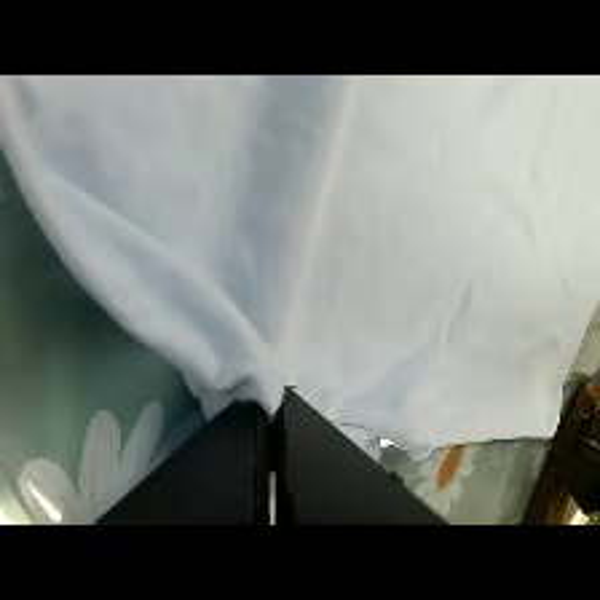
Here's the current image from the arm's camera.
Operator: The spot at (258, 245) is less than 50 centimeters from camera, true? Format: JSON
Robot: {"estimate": true}
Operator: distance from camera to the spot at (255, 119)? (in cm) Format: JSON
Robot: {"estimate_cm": 21.0}
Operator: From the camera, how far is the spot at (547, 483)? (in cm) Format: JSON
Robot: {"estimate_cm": 78.2}
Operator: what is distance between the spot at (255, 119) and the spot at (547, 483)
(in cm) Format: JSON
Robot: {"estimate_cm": 71.7}
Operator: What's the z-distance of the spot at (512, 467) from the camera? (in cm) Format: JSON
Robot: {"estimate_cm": 62.8}
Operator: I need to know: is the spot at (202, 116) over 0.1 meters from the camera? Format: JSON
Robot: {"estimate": true}
